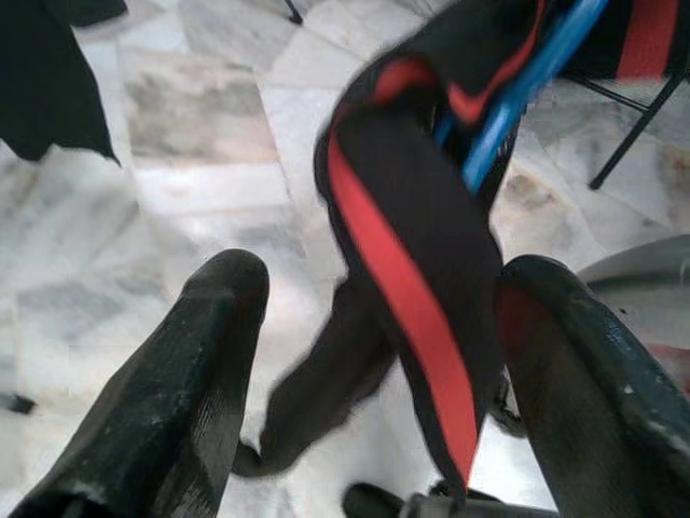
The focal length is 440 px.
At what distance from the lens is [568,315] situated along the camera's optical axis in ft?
0.24

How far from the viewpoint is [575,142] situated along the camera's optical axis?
108.3 cm

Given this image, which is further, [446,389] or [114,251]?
[114,251]

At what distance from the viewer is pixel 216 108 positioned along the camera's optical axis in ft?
3.31

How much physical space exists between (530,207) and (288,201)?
54.1 cm

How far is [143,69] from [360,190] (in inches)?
44.60

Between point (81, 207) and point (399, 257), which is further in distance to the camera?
point (81, 207)

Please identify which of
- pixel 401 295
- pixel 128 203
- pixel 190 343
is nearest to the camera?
pixel 190 343

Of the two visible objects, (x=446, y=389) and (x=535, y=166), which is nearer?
(x=446, y=389)

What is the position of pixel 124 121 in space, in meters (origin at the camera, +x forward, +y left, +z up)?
(0.973, 0.506, 0.308)

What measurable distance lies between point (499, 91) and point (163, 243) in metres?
0.84

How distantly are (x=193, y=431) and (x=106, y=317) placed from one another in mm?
858

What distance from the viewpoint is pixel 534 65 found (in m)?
0.13

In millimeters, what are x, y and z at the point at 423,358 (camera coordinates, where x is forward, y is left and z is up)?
(113, -19, -26)

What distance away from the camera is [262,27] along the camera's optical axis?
1132 mm

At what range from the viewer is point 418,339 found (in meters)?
0.11

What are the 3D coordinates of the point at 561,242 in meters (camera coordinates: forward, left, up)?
(0.953, -0.457, 0.037)

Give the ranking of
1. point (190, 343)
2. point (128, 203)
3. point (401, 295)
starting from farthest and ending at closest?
point (128, 203) → point (401, 295) → point (190, 343)

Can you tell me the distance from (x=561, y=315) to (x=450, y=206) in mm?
56

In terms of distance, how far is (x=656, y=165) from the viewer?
1071 millimetres

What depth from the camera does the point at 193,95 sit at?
101.7 cm

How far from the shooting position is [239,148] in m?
0.97

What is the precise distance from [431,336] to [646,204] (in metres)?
1.13
